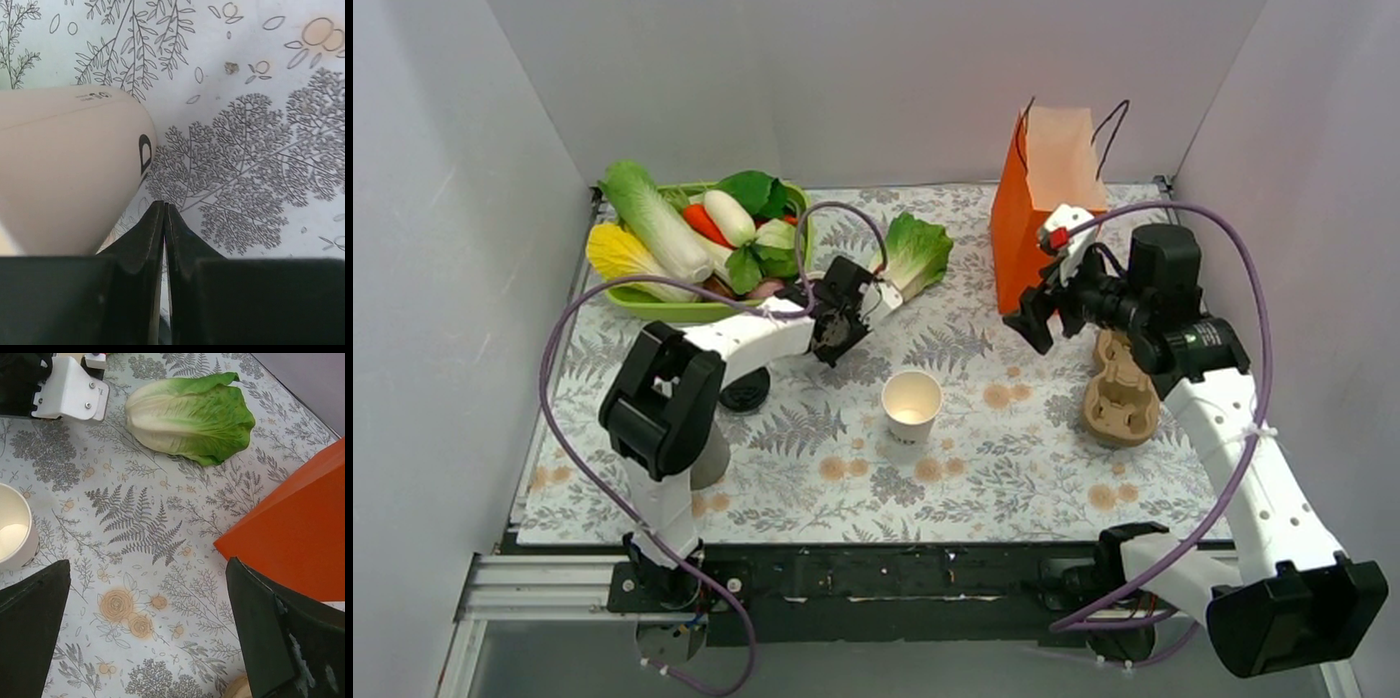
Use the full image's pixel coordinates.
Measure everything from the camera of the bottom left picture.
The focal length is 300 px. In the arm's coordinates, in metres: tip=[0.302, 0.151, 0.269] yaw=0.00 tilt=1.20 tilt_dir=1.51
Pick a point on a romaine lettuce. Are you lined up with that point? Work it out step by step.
Romaine lettuce: at (192, 416)
Spot straight below the gripper: (122, 603)
Error right in the picture ≈ 0.081 m
Error up in the picture ≈ 0.238 m
Picture right, in the arm's axes = (cos(yaw), sin(yaw)) = (cos(0.00), sin(0.00)) = (1.000, 0.000)
Picture up, in the arm's axes = (-sin(yaw), cos(yaw)) = (0.000, 1.000)
Move = error right * picture right + error up * picture up = 0.081 * (1.000, 0.000) + 0.238 * (0.000, 1.000) = (0.081, 0.238) m
Goal = tip + move = (0.302, 0.151) + (0.081, 0.238) = (0.383, 0.389) m
Length of the move = sqrt(0.081^2 + 0.238^2) = 0.251 m
Lined up (within 0.02 m)? 0.251 >= 0.02, so no
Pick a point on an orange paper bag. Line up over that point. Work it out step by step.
Orange paper bag: at (331, 525)
Spot straight below the gripper: (122, 603)
Error right in the picture ≈ 0.149 m
Error up in the picture ≈ 0.045 m
Picture right, in the arm's axes = (cos(yaw), sin(yaw)) = (cos(0.00), sin(0.00)) = (1.000, 0.000)
Picture up, in the arm's axes = (-sin(yaw), cos(yaw)) = (0.000, 1.000)
Move = error right * picture right + error up * picture up = 0.149 * (1.000, 0.000) + 0.045 * (0.000, 1.000) = (0.149, 0.045) m
Goal = tip + move = (0.302, 0.151) + (0.149, 0.045) = (0.451, 0.196) m
Length of the move = sqrt(0.149^2 + 0.045^2) = 0.156 m
Lined up to begin with (within 0.02 m)? 0.156 >= 0.02, so no
